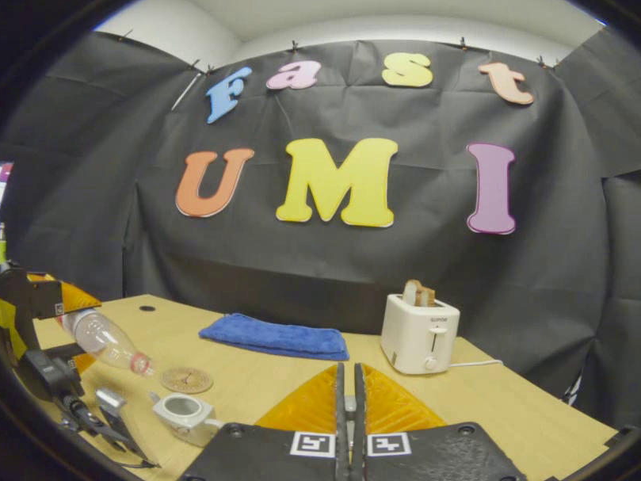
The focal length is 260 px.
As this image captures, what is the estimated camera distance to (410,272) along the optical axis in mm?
679

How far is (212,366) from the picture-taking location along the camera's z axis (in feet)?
1.445

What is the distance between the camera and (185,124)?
0.996 metres

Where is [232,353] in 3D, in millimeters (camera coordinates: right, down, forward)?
(-210, 285, 527)

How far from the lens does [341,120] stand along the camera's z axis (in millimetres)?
799

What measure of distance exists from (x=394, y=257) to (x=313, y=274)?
243 mm

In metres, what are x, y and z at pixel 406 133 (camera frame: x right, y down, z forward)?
(0.253, -0.384, 0.721)

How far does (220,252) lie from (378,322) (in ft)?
1.894

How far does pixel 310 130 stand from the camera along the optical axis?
2.715 feet

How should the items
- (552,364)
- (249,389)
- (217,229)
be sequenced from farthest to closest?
(217,229) > (552,364) > (249,389)

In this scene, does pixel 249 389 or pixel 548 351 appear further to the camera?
pixel 548 351

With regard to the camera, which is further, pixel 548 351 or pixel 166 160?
pixel 166 160

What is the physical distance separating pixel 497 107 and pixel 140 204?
4.529ft

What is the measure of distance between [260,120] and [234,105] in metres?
0.217

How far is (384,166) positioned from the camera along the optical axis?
0.727 m

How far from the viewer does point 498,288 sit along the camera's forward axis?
58.6 centimetres

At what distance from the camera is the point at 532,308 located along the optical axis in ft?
1.745
